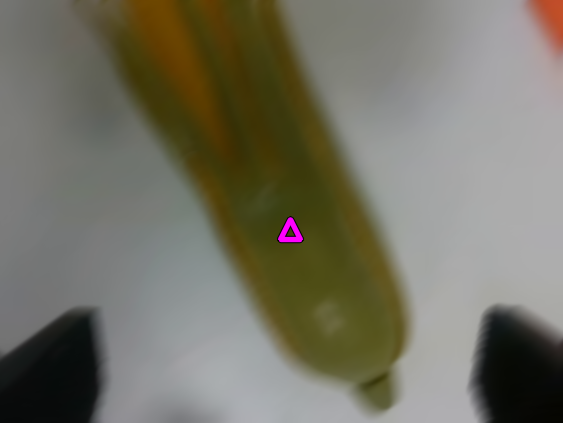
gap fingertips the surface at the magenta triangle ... 47 millimeters
